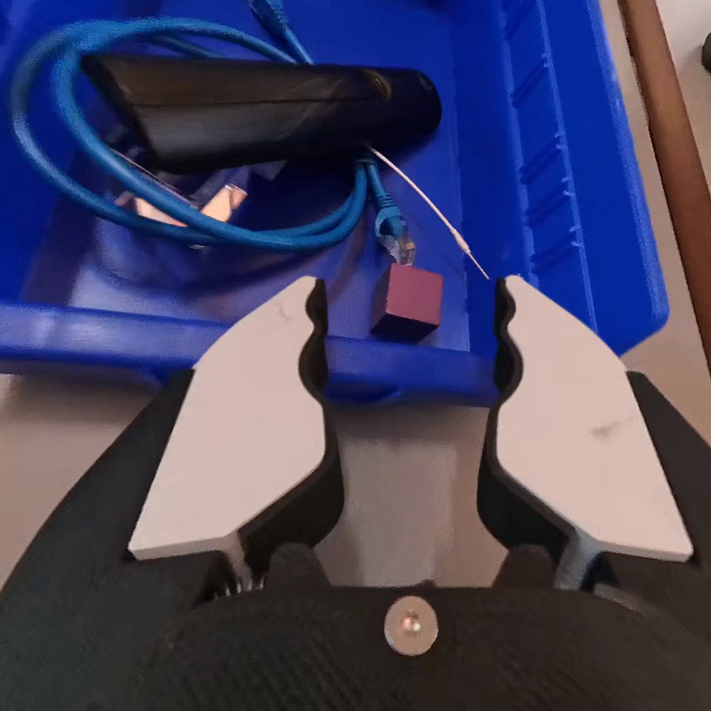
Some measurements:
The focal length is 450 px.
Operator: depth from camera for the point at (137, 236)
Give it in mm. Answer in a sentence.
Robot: In this image, the depth of the point at (137, 236) is roughly 196 mm.
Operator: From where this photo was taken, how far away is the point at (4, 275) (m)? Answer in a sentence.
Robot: Seen from the camera, the point at (4, 275) lies at a depth of 0.169 m.
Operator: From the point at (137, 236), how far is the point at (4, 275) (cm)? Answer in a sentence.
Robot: The vector from the point at (137, 236) to the point at (4, 275) has a length of 4.6 cm.
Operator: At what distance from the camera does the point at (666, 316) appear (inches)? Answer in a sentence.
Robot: The distance from the camera to the point at (666, 316) is 5.0 in.
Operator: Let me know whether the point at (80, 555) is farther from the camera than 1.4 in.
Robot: yes
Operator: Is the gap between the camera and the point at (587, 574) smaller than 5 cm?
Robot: no
